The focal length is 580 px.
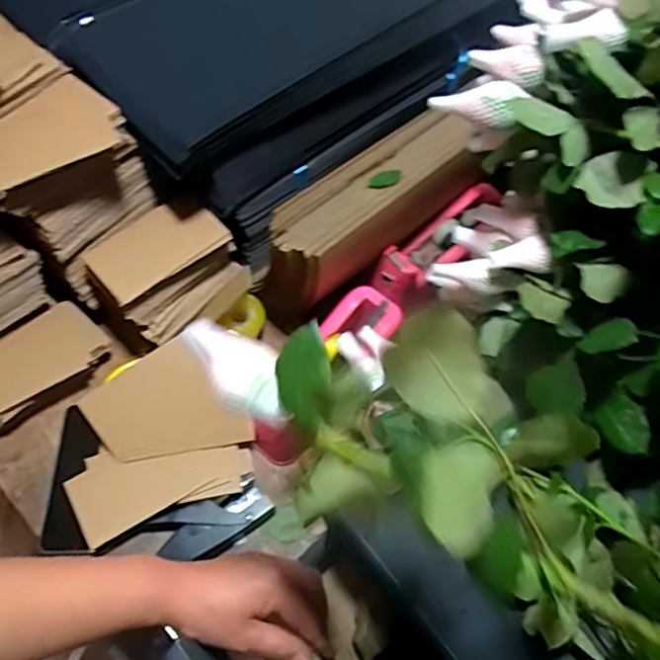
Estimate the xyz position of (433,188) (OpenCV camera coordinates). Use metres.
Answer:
(0.114, -0.157, 0.645)

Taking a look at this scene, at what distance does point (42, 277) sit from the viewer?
66.3cm

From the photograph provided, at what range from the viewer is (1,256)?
61.9 centimetres

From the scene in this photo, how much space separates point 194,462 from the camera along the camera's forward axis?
62.3cm

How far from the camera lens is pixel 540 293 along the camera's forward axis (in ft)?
1.557

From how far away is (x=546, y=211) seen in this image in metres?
0.490

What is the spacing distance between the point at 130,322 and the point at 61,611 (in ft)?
1.053

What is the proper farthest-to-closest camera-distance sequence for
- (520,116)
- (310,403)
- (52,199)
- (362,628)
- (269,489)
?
1. (269,489)
2. (52,199)
3. (362,628)
4. (520,116)
5. (310,403)

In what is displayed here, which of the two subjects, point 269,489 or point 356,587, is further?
point 269,489

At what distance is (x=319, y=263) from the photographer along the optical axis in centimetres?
58.2

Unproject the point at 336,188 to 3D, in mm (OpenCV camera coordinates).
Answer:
(7, -147, 604)

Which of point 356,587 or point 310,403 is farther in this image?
point 356,587

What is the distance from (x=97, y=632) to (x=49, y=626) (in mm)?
37

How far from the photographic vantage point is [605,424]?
19.50 inches

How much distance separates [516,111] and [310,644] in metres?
0.450

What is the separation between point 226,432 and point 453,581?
29.5cm

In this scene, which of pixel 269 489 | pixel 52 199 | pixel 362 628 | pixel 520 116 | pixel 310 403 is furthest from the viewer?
pixel 269 489

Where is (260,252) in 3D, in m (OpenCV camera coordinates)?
(-0.088, -0.098, 0.738)

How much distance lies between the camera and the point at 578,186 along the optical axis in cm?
42.7

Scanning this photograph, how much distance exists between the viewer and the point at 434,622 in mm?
410

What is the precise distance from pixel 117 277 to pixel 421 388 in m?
0.450

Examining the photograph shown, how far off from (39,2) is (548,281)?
736 millimetres
